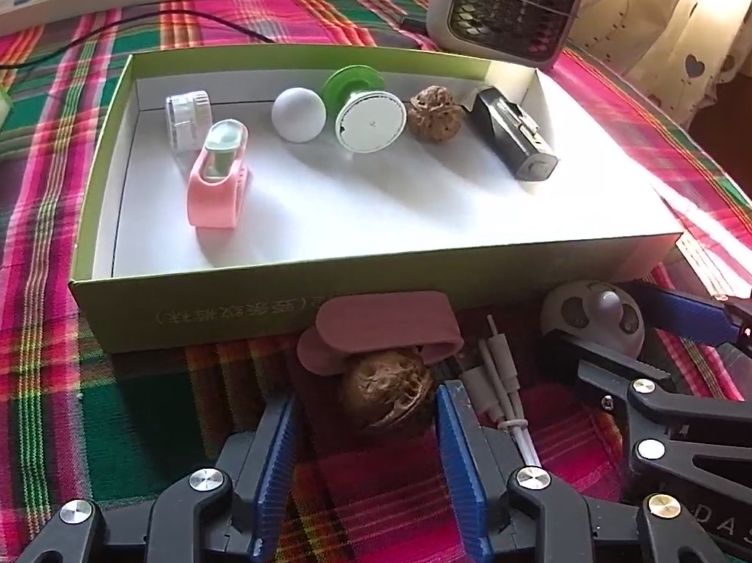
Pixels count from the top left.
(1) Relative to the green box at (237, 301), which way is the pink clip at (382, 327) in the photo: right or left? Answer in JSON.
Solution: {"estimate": "right"}
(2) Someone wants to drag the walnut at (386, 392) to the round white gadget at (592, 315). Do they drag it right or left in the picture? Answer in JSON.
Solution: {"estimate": "right"}
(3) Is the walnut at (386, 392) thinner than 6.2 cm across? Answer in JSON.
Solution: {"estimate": true}
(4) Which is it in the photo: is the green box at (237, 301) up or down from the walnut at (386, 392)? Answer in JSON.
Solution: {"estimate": "up"}
